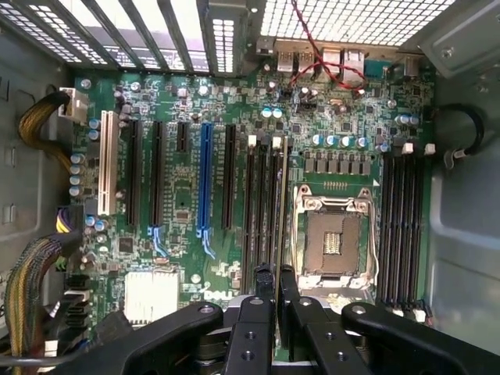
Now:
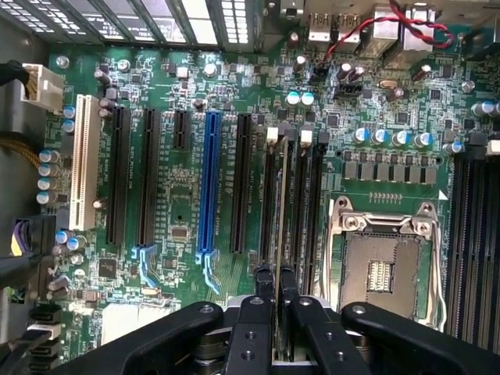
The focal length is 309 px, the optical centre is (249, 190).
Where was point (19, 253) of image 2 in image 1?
[67, 231]
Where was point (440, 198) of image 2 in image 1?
[374, 184]
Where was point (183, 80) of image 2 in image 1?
[182, 98]
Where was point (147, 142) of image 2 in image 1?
[156, 146]
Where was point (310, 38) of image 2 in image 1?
[278, 69]
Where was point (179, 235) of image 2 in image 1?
[182, 217]
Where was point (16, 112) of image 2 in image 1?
[51, 124]
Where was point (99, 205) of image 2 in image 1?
[120, 195]
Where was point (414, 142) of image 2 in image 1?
[355, 144]
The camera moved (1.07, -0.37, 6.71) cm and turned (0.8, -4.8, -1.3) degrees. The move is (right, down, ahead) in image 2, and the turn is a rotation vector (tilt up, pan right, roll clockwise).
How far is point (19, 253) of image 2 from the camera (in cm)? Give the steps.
In image 1: (67, 231)
Lens distortion: small
Without the rotation = (67, 231) rotated by (-0.8, 4.8, 1.3) degrees = (99, 230)
Shift in x = 99 - 19 = 80 px
Pixels from centre = 99 - 249 = -150 px
Depth = (focal length × move right - pixels from centre × move ahead) / shift = (309 × 1.07 - (-150) × 6.71) / 80 = (330.63 - (-1006.5)) / 80 = 1337.13 / 80 = 16.7 cm
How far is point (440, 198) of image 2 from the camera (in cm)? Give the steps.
In image 1: (374, 184)
Lens distortion: small
Without the rotation = (374, 184) rotated by (-0.8, 4.8, 1.3) degrees = (405, 191)
Shift in x = 405 - 440 = -35 px
Pixels from centre = 405 - 249 = 156 px
Depth = (focal length × move right - pixels from centre × move ahead) / shift = (309 × 1.07 - 156 × 6.71) / (-35) = (330.63 - 1046.76) / (-35) = -716.13 / (-35) = 20.5 cm
